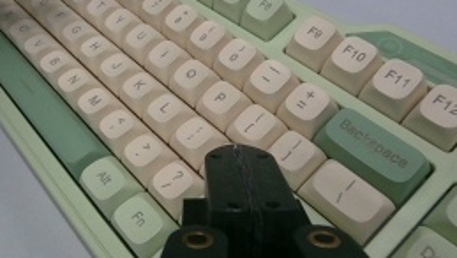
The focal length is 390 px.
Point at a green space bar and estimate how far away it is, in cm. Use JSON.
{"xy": [76, 147], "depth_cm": 16.0}
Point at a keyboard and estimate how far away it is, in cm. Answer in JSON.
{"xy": [143, 64], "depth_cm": 18.2}
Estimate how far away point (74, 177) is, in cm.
15.6
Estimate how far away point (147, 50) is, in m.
0.181
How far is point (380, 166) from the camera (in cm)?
12.7
